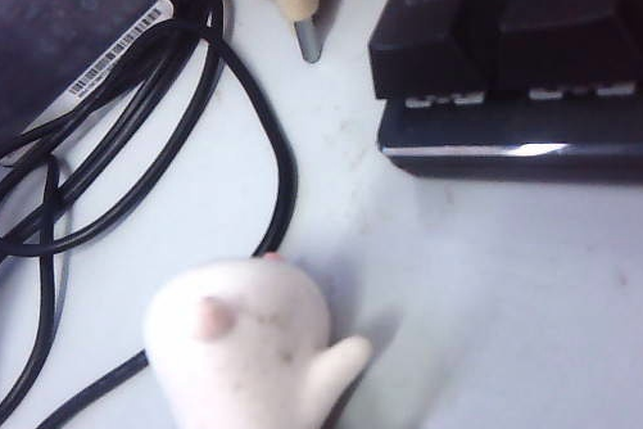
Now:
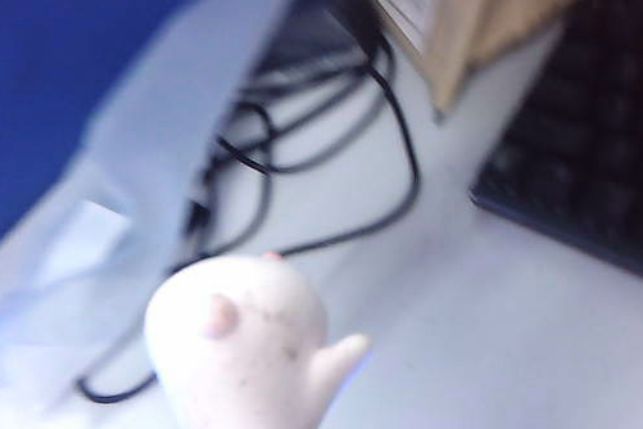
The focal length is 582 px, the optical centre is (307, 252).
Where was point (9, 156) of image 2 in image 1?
out of view
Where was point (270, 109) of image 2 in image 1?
[62, 153]
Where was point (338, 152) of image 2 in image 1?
[159, 178]
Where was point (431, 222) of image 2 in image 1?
[333, 248]
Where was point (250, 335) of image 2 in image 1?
moved
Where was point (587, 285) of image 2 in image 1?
out of view
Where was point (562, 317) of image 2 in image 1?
out of view
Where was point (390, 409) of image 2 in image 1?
out of view
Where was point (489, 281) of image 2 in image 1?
[496, 352]
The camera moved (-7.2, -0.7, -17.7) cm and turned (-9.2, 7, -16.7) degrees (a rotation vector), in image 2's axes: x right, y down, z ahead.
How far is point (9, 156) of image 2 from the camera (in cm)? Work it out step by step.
Match in image 1: out of view, so can't triangulate
Depth by eye ≈ 38.0 cm
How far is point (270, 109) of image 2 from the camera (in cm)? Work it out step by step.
Match in image 1: (62, 153)
Lens distortion: small
Corrected for the turn = (62, 153) rotated by (9.2, -7, 16.7) degrees = (17, -41)
Disparity in x = 17 - 270 = -253 px
Pixels from centre = 17 - 307 = -290 px
Depth = (focal length · move right - pixels from centre · move ahead) / disparity = (582 · (-7.2) - (-290) · (-17.7)) / (-253) = (-4190.4 - 5133) / (-253) = -9323.4 / (-253) = 36.9 cm
